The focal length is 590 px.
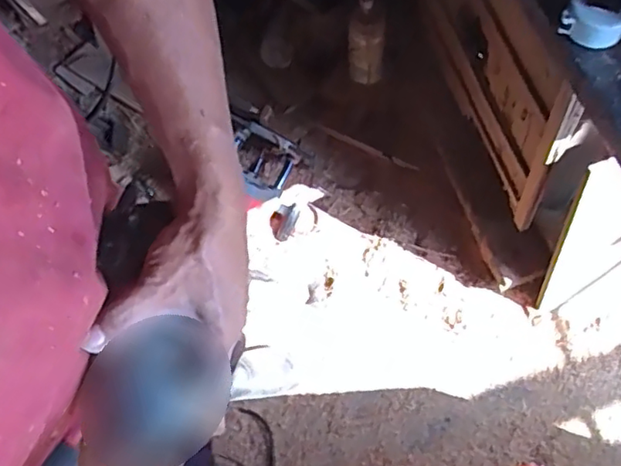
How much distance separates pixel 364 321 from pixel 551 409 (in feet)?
1.49

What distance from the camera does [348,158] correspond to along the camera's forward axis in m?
1.52

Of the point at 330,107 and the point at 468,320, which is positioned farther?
the point at 330,107

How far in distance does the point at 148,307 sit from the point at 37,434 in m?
0.09

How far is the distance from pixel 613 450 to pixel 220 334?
44.34 inches

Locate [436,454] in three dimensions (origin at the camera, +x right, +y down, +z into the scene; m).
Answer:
(0.268, 0.471, 1.218)

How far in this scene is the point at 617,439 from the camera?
1196 millimetres

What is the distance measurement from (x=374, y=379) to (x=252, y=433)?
0.29 m

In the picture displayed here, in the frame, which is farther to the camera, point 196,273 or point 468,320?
point 468,320

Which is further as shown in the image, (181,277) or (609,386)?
(609,386)

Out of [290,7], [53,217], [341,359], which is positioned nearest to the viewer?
[53,217]

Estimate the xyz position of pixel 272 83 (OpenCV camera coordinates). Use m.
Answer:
(-0.096, -0.388, 1.583)

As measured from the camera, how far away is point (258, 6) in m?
1.56

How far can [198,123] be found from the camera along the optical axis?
39.3 centimetres

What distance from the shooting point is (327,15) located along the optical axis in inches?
57.03

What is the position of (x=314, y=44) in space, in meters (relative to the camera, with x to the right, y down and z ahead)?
(0.014, -0.463, 1.487)

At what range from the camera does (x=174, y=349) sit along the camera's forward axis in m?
0.38

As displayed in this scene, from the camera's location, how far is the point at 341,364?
4.359ft

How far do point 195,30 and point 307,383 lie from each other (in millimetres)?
1030

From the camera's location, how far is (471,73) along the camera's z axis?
4.187ft

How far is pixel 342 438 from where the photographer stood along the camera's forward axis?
49.08 inches

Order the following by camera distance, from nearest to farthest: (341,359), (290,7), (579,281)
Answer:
(579,281) < (341,359) < (290,7)

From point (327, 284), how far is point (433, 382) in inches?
13.12
